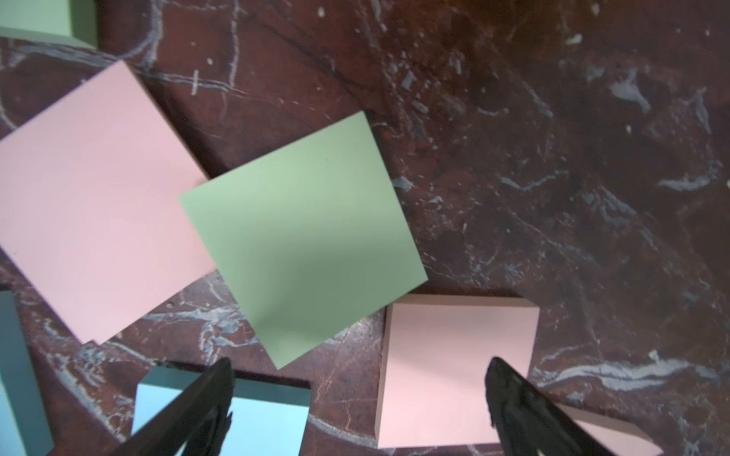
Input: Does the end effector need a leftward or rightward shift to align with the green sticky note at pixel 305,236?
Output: left
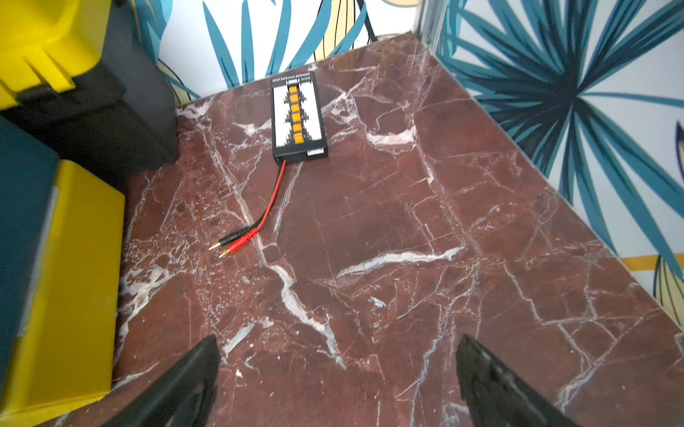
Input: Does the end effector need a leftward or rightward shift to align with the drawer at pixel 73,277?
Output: left
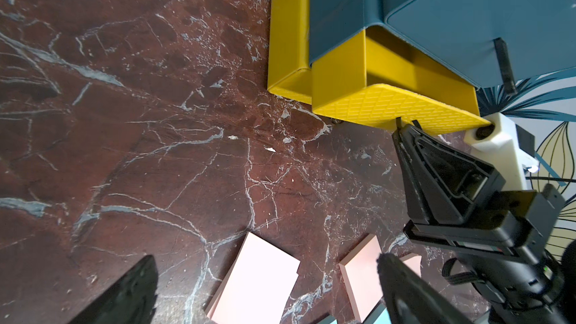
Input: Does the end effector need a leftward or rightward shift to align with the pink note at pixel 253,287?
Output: left
